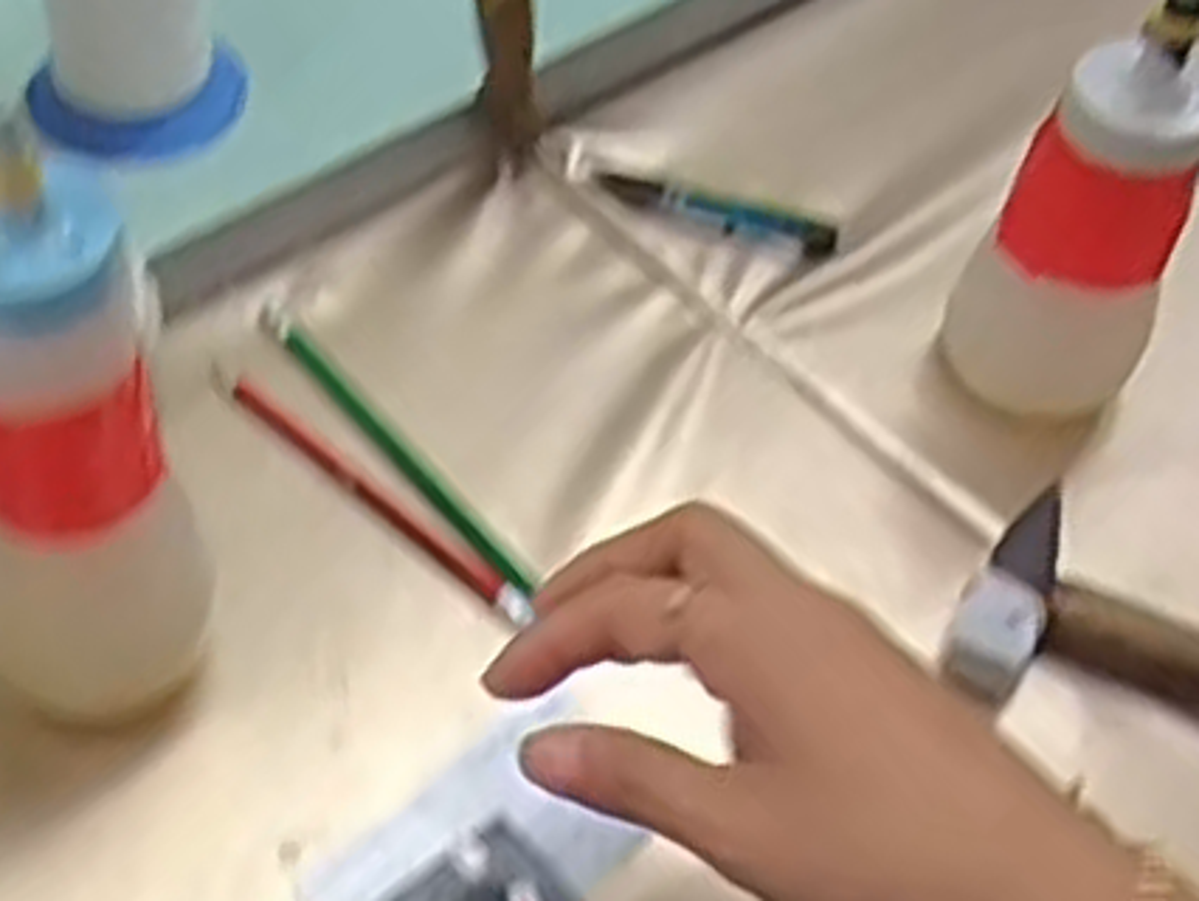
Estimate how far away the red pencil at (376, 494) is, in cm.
56.7
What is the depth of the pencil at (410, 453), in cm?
57.9
